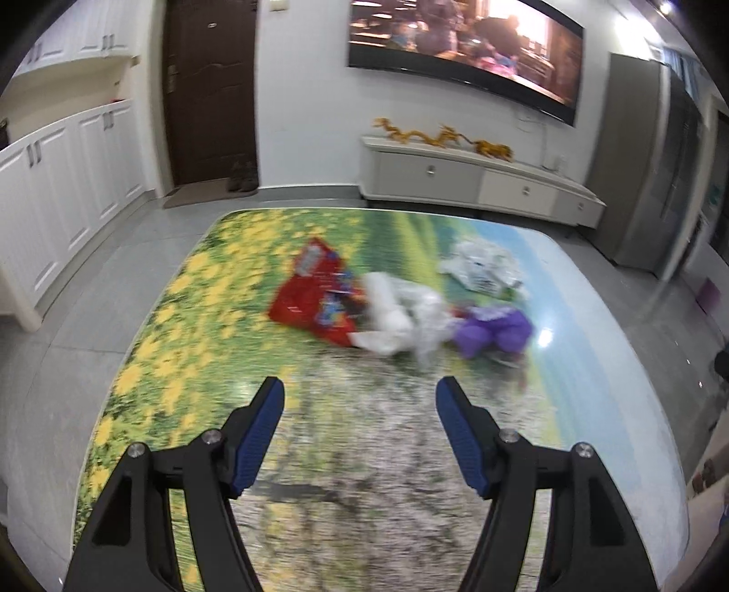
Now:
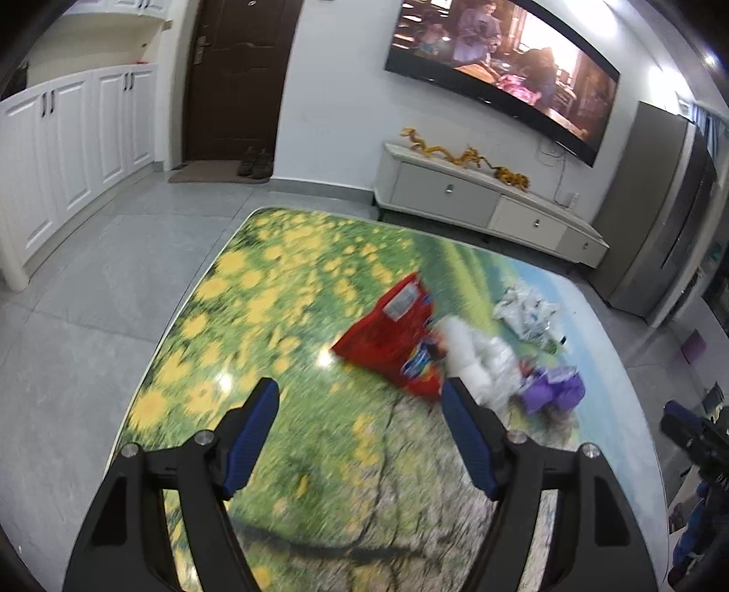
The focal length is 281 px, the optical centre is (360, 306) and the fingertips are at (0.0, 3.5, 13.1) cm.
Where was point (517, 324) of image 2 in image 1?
[464, 276]
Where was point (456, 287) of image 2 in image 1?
[401, 251]
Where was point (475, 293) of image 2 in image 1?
[422, 254]
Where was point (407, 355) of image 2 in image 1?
[318, 307]
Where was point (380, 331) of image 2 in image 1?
[297, 290]
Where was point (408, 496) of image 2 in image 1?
[322, 437]
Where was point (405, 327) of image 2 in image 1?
[315, 283]
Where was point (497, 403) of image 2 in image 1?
[424, 348]
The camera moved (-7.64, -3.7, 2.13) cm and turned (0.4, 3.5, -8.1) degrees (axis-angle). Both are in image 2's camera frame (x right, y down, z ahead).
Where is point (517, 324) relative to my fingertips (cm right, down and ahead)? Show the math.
In image 1: (464, 276)
Lens distortion: too large to triangulate
Depth ≈ 27.5 cm
Right of the camera ≈ 17.3 cm
Down from the camera ≈ 2.0 cm
Offset = (right, down, depth) - fingertips = (17.3, 2.0, 27.5) - (0.0, 3.5, 13.1) = (17.3, -1.5, 14.4) cm
Between the fingers? no
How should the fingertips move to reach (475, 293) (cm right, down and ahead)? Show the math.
In image 1: (422, 254)
Lens distortion: too large to triangulate
Depth ≈ 32.0 cm
Right of the camera ≈ 14.0 cm
Down from the camera ≈ -1.6 cm
Offset = (right, down, depth) - fingertips = (14.0, -1.6, 32.0) - (0.0, 3.5, 13.1) = (14.0, -5.1, 18.9) cm
Between the fingers? no
